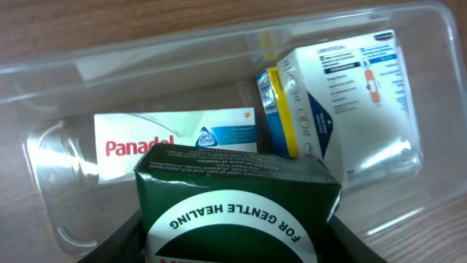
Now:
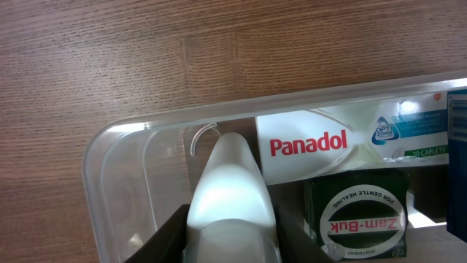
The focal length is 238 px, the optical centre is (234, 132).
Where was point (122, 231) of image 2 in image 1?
out of view
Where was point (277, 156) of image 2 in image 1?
[111, 156]
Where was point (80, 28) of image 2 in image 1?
out of view
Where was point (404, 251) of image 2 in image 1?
hidden
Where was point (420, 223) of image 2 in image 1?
hidden
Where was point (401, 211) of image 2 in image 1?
hidden
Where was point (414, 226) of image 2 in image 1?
hidden
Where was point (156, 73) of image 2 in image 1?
out of view
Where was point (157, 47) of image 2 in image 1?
out of view
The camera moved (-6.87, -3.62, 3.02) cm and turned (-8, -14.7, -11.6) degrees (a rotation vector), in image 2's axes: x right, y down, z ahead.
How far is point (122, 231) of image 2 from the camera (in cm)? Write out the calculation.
In image 1: out of view, so can't triangulate
Depth ≈ 19.6 cm
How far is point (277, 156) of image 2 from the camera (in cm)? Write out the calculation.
In image 1: (111, 156)
Lens distortion: small
With the camera's turn undone = (111, 156) rotated by (8, 14.7, 11.6) degrees = (181, 105)
Shift in x = 181 - 277 = -96 px
Pixels from centre = 181 - 234 = -53 px
Depth = (focal length · move right - pixels from centre · move ahead) / shift = (238 · (-6.87) - (-53) · 3.02) / (-96) = (-1635.06 - (-160.06)) / (-96) = -1475 / (-96) = 15.4 cm
